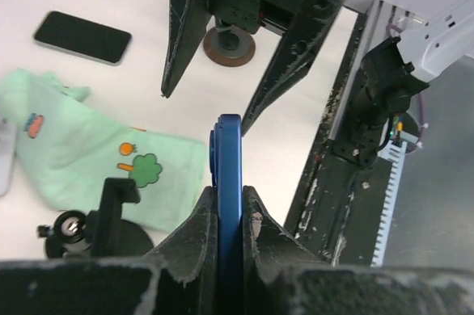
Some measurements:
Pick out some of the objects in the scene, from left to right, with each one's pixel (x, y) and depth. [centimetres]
- black smartphone: [59, 31]; 57.6 cm
- black clamp stand: [103, 232]; 25.4 cm

